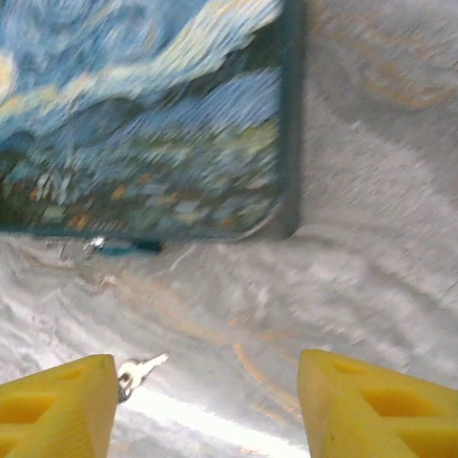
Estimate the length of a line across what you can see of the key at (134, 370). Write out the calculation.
Actual size ≈ 1.4 cm
Opposite edges: (125, 361), (144, 379)
Size in the image = √((144 - 125)² + (379 - 361)²) = 26 px
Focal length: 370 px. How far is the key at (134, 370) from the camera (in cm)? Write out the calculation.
Distance = focal length × actual size / size in the image = 370 × 1.4 / 26 = 19.9 cm
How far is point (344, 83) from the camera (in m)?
0.171
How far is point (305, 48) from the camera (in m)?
0.177
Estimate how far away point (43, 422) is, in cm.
6.1
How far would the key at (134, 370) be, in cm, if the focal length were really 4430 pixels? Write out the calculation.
Distance = focal length × actual size / size in the image = 4430 × 1.4 / 26 = 238.5 cm
